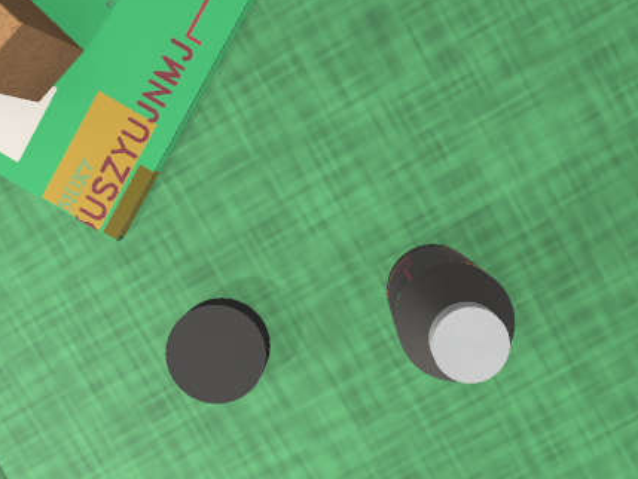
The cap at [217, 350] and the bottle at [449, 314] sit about 6.8 in from each other.
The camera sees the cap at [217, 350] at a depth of 17.7 in.
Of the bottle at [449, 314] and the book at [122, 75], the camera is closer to the bottle.
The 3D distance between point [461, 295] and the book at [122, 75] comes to 8.9 in.
